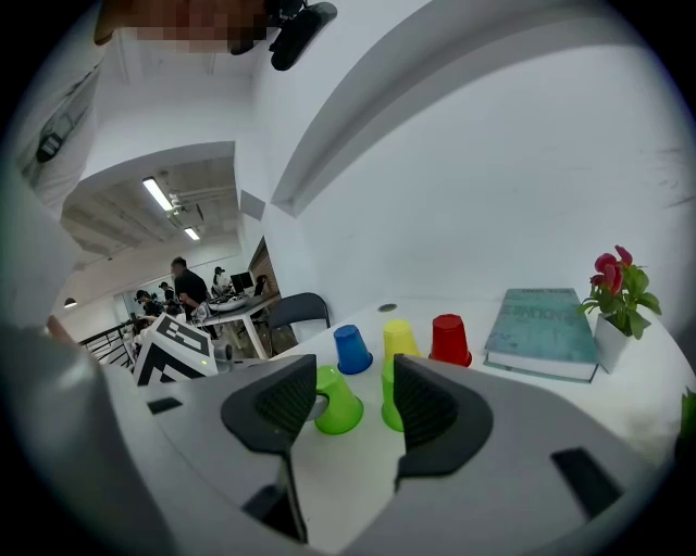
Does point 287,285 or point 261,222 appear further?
point 261,222

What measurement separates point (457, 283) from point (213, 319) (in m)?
1.887

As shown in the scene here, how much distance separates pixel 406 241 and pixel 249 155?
131.7cm

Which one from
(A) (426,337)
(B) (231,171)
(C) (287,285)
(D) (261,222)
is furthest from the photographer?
(B) (231,171)

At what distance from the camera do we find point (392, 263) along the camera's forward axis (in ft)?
1.982

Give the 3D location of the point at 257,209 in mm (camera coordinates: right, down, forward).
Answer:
(-766, -545, 1159)

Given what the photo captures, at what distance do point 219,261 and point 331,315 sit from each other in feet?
19.026

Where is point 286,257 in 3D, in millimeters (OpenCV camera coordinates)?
(-475, -136, 1128)

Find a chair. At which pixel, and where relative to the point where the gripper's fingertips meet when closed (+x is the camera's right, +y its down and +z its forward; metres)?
(296, 310), offset (-0.369, 0.168, 0.945)

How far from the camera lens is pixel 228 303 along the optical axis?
130.8 centimetres

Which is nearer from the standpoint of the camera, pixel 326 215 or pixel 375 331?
pixel 375 331

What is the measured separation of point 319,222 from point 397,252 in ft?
1.769

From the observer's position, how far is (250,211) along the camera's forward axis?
1.222m

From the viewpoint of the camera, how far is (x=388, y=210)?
0.541m

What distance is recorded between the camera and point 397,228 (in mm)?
538

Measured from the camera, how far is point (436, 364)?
0.074 metres

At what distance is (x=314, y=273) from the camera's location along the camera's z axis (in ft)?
3.803

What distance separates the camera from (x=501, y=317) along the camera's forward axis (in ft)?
0.787
